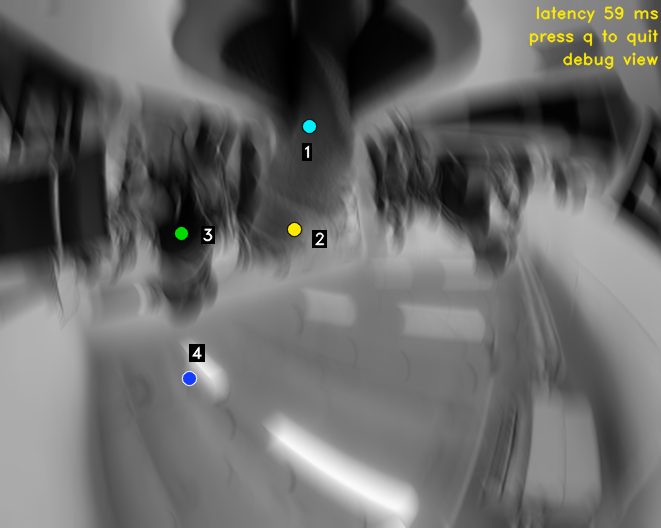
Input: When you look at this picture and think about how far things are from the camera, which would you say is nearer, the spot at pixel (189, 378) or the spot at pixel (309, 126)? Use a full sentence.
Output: From the camera's viewpoint, the closer of the spot at pixel (189, 378) and the spot at pixel (309, 126) is the spot at pixel (309, 126).
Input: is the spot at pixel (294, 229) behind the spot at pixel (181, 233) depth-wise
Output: nope
